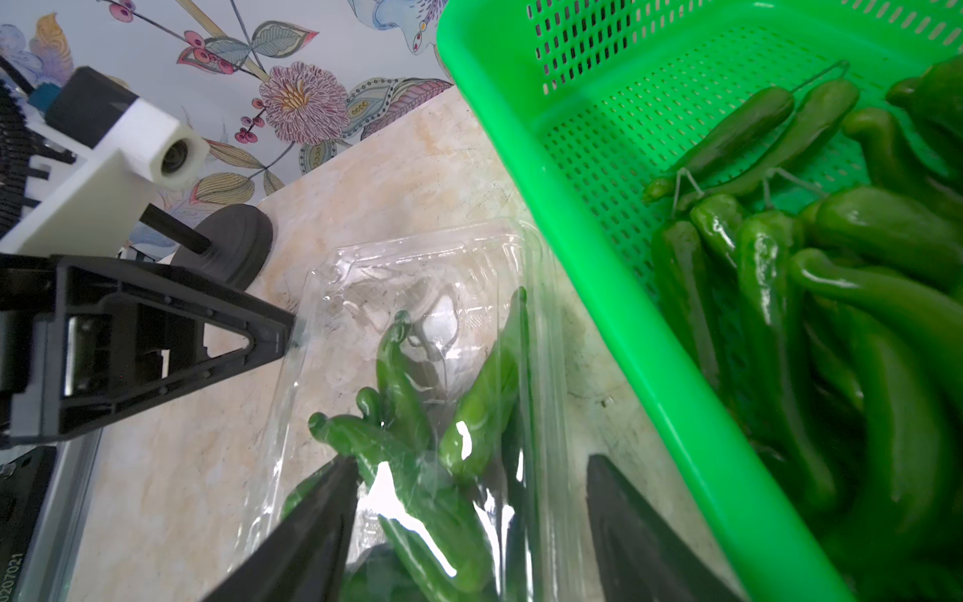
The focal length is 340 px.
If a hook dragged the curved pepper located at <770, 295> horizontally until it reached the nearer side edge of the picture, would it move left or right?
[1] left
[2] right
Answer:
2
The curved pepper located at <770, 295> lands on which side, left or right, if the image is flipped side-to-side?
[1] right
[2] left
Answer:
2
